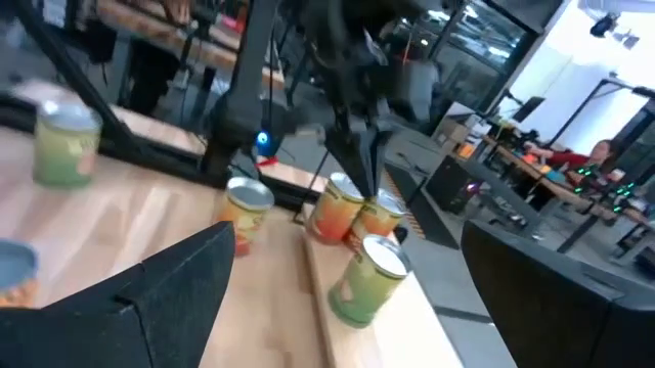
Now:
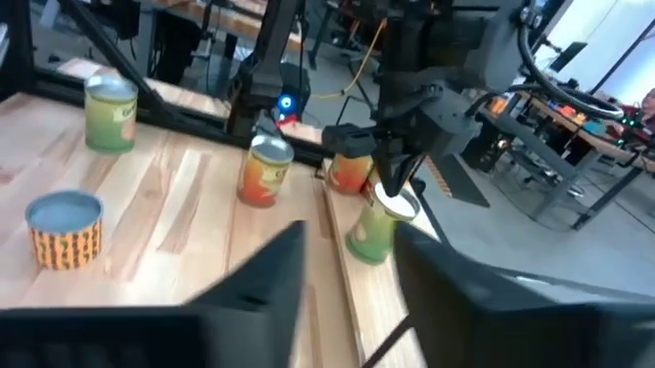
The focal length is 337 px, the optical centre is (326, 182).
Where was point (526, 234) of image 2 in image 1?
hidden
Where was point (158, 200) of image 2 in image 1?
[112, 248]
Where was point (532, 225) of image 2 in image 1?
hidden
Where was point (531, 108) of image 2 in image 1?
[497, 155]
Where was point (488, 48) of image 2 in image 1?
moved
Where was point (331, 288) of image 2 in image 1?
[310, 356]
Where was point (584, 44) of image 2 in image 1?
[542, 99]
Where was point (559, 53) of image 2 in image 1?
[520, 105]
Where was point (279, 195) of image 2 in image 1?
[255, 244]
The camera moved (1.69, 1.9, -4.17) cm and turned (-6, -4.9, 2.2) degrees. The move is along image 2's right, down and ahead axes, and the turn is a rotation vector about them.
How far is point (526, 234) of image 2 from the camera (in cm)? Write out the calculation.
In image 1: hidden, so can't triangulate
Depth ≈ 259.8 cm
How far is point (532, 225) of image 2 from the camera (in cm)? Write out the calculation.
In image 1: hidden, so can't triangulate
Depth ≈ 276.4 cm
